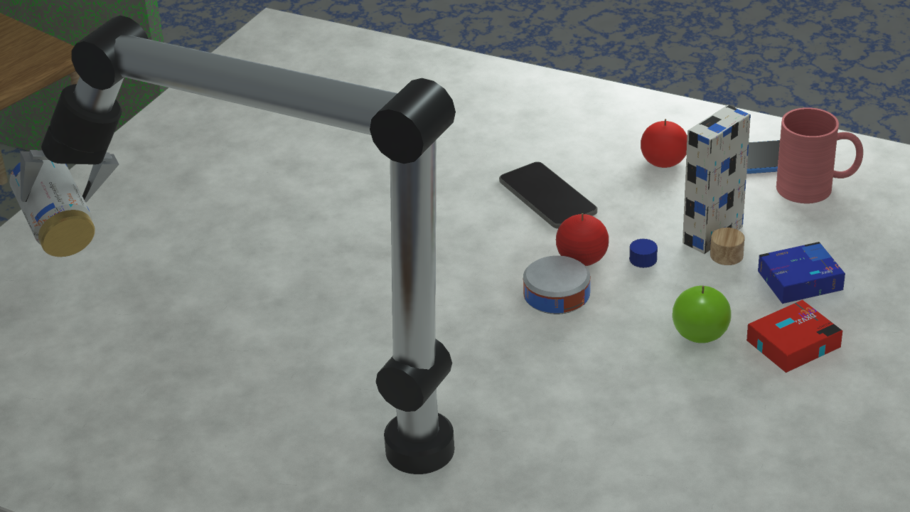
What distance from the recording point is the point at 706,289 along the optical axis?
2054 mm

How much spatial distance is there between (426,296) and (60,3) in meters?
2.14

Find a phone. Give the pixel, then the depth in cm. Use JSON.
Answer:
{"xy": [547, 193], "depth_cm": 233.4}

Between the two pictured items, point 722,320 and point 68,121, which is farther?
point 722,320

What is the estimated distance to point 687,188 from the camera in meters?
2.18

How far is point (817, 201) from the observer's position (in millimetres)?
2303

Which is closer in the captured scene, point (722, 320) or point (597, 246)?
point (722, 320)

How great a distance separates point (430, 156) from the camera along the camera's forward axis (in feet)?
5.48

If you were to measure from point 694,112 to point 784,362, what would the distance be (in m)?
0.60

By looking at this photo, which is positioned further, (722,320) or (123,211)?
(123,211)

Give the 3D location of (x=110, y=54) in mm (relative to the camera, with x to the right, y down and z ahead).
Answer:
(-377, -220, 1853)

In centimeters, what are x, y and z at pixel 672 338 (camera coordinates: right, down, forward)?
(26.8, 10.1, 208.3)

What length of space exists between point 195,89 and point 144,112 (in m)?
0.80

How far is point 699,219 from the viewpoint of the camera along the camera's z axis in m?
2.19

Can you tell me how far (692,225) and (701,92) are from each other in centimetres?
192.4

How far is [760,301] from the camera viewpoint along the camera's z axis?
7.002 feet

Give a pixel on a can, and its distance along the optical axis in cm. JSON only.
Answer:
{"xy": [557, 284], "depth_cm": 212.2}

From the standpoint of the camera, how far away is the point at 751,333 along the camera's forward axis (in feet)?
6.75

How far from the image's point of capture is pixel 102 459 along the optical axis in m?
1.95
